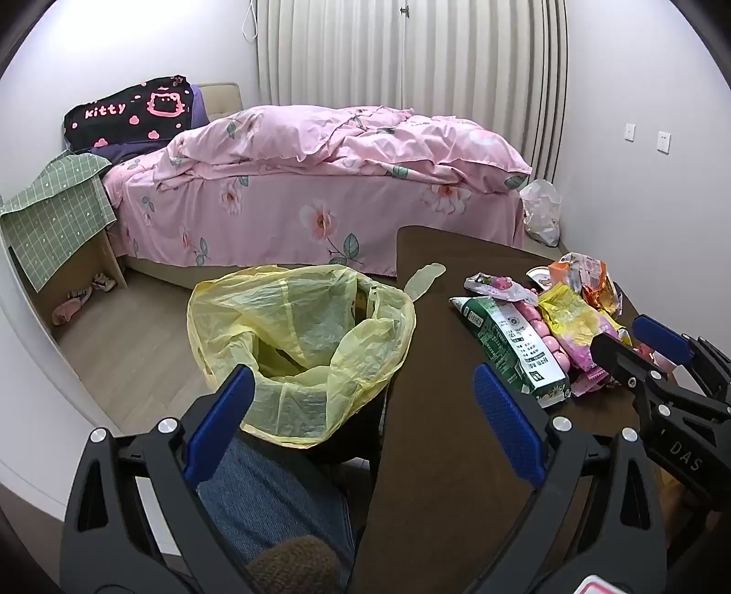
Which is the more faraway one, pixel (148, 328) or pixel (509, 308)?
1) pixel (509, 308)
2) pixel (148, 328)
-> 2) pixel (148, 328)
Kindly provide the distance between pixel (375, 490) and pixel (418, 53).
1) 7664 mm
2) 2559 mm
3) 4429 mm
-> 2) 2559 mm
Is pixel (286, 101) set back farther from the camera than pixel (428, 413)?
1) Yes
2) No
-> 1) Yes
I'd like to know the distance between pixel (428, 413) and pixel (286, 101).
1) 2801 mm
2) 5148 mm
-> 1) 2801 mm
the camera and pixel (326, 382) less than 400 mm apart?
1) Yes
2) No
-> 1) Yes
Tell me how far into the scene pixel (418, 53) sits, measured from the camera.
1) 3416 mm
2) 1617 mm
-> 2) 1617 mm
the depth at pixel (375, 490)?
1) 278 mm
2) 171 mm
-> 2) 171 mm
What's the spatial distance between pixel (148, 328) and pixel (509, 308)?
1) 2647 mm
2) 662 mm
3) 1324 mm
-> 3) 1324 mm
